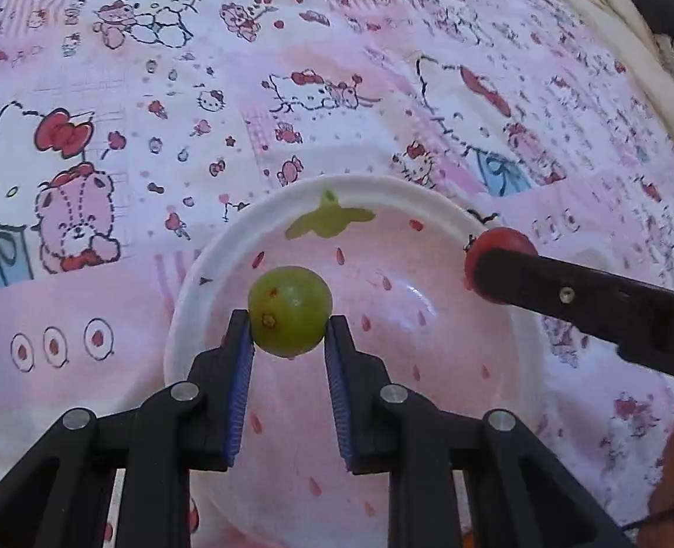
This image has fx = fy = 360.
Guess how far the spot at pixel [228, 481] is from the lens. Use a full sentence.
The camera is separated from the spot at pixel [228, 481] by 13 centimetres.

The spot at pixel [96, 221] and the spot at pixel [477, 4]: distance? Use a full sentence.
Between the spot at pixel [96, 221] and the spot at pixel [477, 4], the distance is 50 centimetres.

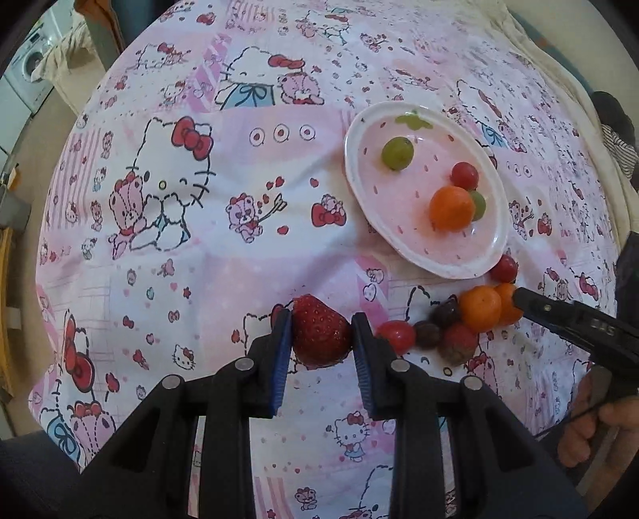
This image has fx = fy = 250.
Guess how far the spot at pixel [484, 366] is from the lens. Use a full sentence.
The camera is separated from the spot at pixel [484, 366] by 18 centimetres.

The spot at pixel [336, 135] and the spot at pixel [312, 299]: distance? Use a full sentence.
Between the spot at pixel [336, 135] and the spot at pixel [312, 299], the distance is 16 centimetres.

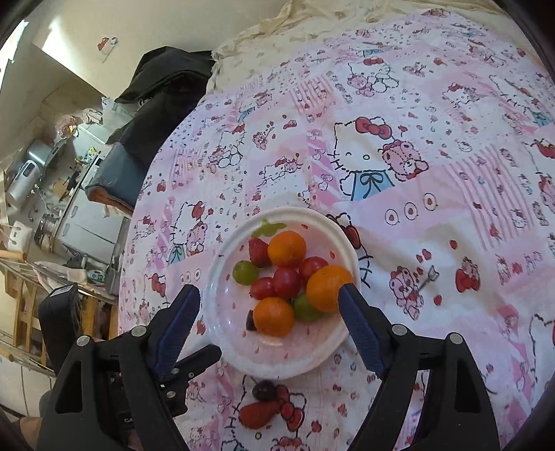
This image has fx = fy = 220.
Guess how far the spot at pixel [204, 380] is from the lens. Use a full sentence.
The camera is separated from the spot at pixel [204, 380] by 23 centimetres.

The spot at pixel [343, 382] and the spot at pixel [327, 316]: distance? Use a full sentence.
Between the spot at pixel [343, 382] and the spot at pixel [327, 316], the distance is 7 centimetres.

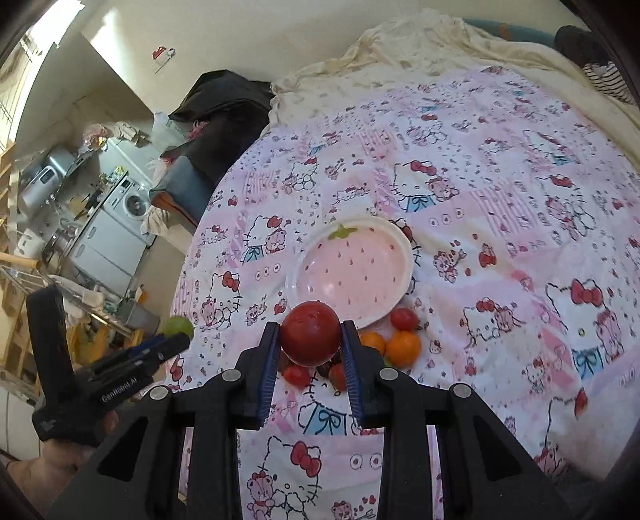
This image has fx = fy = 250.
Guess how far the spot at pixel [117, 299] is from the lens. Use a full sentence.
The camera is separated from the spot at pixel [117, 299] by 191 centimetres.

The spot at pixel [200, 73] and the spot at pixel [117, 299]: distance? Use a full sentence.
Between the spot at pixel [200, 73] and the spot at pixel [117, 299], the distance is 216 centimetres.

